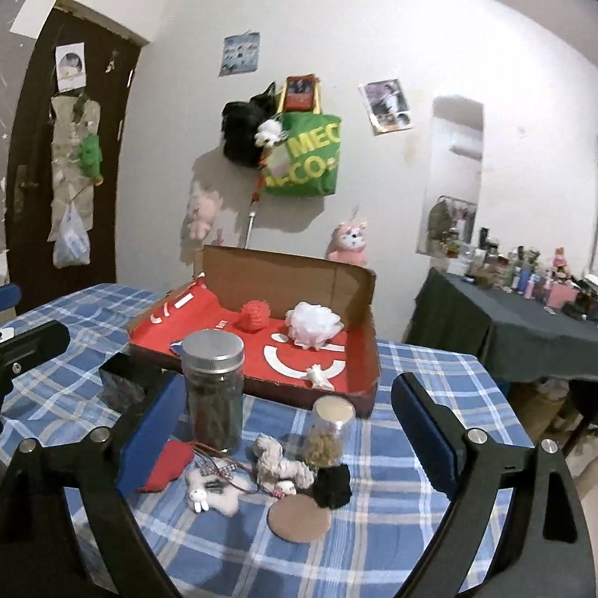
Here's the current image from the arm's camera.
Operator: Is the arm less likely to bump nearby things while moving the green bag near (x=300, y=166) than while moving the red pompom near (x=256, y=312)?
Robot: No
Operator: First claim: the red pompom is nearer the camera than the metal lid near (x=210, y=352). Second claim: the metal lid is nearer the camera than the red pompom. Which is true, the first claim or the second claim?
Robot: The second claim
